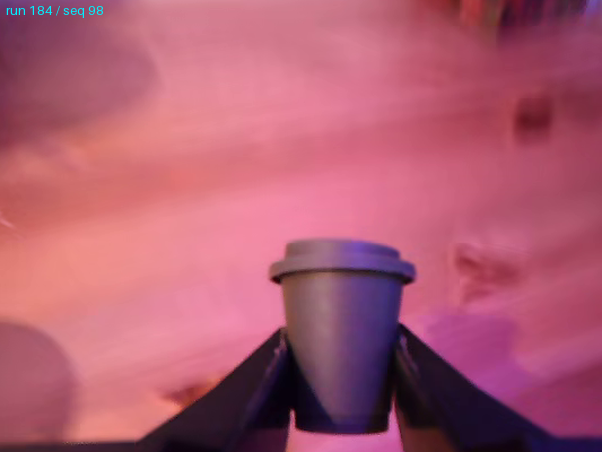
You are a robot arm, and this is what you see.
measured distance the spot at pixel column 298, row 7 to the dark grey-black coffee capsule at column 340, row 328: 388 mm.
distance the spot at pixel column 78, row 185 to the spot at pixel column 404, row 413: 230 mm.
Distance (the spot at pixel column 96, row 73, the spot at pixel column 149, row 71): 34 mm.
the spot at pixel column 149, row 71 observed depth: 352 mm.
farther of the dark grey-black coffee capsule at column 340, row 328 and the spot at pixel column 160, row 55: The spot at pixel column 160, row 55.
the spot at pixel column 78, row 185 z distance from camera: 276 mm.
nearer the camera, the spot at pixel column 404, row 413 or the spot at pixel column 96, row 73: The spot at pixel column 404, row 413.
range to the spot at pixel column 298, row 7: 435 mm.
